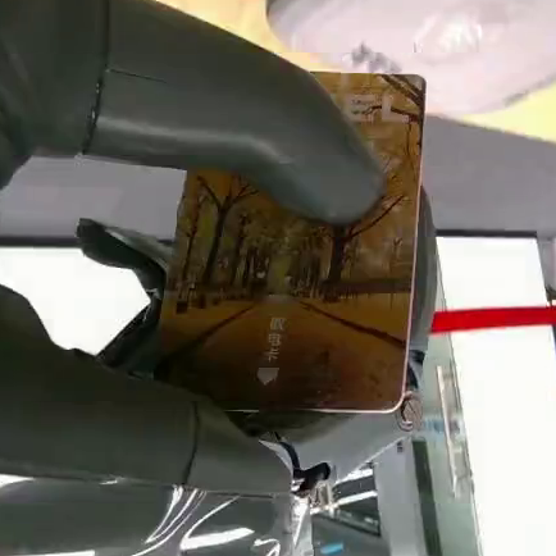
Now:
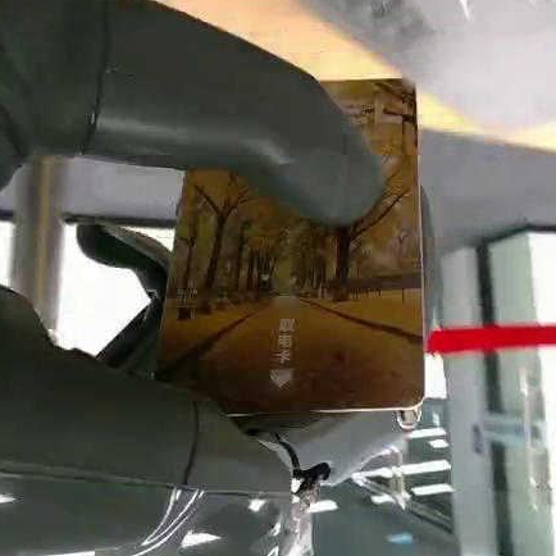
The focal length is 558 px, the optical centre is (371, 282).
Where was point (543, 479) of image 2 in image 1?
[464, 470]
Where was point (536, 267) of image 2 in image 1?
[442, 264]
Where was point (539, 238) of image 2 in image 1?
[448, 242]
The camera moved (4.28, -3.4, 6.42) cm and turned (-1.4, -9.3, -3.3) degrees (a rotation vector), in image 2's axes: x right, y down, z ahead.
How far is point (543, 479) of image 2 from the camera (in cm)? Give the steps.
Same point in image 1: (464, 470)
Lens distortion: small
Corrected for the turn = (464, 470) rotated by (1.4, 9.3, 3.3) degrees = (548, 470)
Parallax in y = 470 - 479 = -9 px, too small to triangulate
Estimated depth ≈ 317.8 cm
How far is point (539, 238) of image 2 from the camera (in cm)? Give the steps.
Same point in image 1: (448, 242)
Lens distortion: small
Corrected for the turn = (448, 242) rotated by (1.4, 9.3, 3.3) degrees = (546, 234)
Parallax in x = 546 - 539 = 7 px, too small to triangulate
Estimated depth ≈ 342.0 cm
